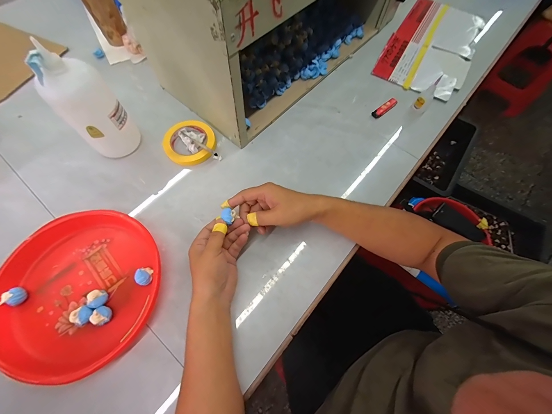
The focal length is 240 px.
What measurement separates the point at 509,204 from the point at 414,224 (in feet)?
4.276

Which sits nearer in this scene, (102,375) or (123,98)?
(102,375)

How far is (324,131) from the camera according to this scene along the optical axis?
56.3 centimetres

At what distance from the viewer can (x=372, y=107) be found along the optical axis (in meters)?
0.588

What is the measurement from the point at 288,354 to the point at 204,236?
1.518ft

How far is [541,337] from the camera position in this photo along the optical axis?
0.228 meters

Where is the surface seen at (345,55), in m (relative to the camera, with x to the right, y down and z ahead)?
(0.185, -0.407, 0.644)

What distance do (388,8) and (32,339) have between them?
41.20 inches

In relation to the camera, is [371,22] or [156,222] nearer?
[156,222]

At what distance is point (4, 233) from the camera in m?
0.449

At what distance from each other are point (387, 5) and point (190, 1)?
59.2cm

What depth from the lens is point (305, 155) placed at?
1.755ft

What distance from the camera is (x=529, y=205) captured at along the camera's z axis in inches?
49.78

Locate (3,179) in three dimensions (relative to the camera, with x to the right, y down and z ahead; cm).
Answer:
(-55.0, -5.5, 48.4)

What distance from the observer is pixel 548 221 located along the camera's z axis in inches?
48.27

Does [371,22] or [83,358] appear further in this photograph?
[371,22]

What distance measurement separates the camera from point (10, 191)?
476mm

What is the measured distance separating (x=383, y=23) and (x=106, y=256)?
899mm

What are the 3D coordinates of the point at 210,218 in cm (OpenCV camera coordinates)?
(-12.8, 2.3, 47.2)

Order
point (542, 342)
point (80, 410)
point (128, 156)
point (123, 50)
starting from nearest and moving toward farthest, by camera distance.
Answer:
point (542, 342)
point (80, 410)
point (128, 156)
point (123, 50)

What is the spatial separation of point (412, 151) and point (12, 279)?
0.783 m

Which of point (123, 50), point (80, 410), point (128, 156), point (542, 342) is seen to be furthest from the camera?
point (123, 50)

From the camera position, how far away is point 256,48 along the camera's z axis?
0.612 m
